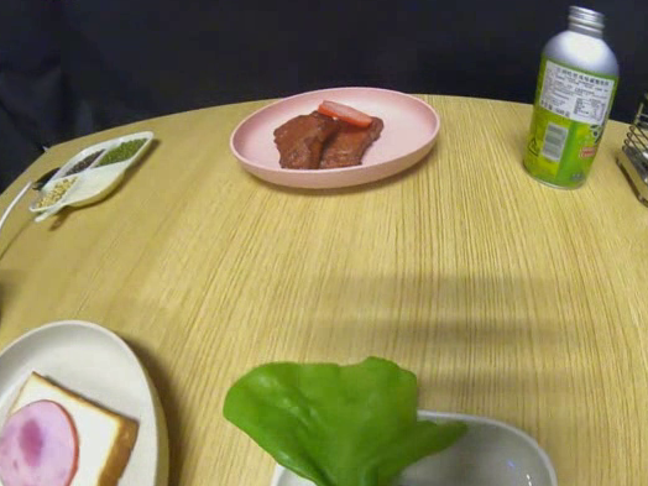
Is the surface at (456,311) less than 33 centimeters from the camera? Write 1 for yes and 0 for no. 1
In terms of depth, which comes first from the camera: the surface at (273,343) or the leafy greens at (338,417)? the leafy greens at (338,417)
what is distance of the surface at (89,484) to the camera approximately 16.2 centimeters
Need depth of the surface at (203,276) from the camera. approximately 30.2 centimeters
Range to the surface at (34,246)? approximately 40.3 centimeters
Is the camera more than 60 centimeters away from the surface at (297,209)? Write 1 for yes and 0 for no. 0
